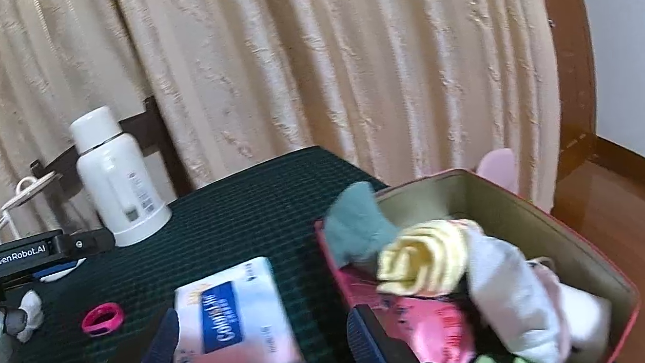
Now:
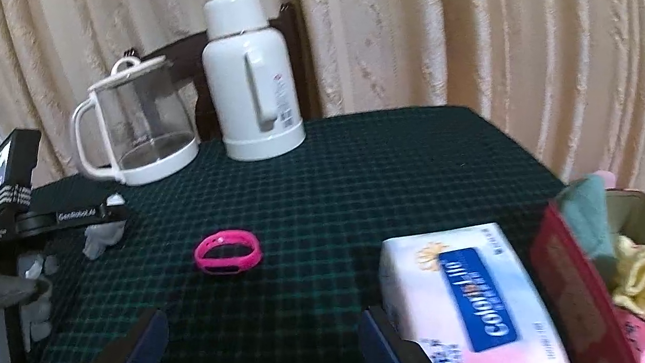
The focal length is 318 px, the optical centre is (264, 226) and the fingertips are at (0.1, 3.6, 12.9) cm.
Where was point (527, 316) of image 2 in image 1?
[257, 323]
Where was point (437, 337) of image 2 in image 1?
[184, 348]
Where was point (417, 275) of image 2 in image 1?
[184, 310]
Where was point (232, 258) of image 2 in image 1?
[105, 322]
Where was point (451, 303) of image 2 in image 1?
[198, 324]
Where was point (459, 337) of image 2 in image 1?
[197, 346]
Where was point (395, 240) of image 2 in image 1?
[183, 287]
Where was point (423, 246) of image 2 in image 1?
[194, 288]
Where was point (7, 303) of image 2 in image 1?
out of view
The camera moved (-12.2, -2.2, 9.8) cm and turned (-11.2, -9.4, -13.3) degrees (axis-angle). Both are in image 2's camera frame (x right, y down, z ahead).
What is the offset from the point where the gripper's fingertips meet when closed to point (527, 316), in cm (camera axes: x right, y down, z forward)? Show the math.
Match in image 1: (257, 323)
Lens distortion: too large to triangulate
Estimated depth ≈ 12.2 cm
Right of the camera ≈ 14.2 cm
Down from the camera ≈ 4.8 cm
Offset = (right, down, depth) − fingertips = (14.2, 4.8, 12.2) − (0.1, 3.6, 12.9) = (14.1, 1.2, -0.7) cm
Between the fingers? no
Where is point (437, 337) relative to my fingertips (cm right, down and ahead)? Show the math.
Match in image 1: (184, 348)
Lens distortion: too large to triangulate
Estimated depth ≈ 13.5 cm
Right of the camera ≈ 8.7 cm
Down from the camera ≈ 5.5 cm
Offset = (right, down, depth) − fingertips = (8.7, 5.5, 13.5) − (0.1, 3.6, 12.9) = (8.6, 1.9, 0.6) cm
Between the fingers? no
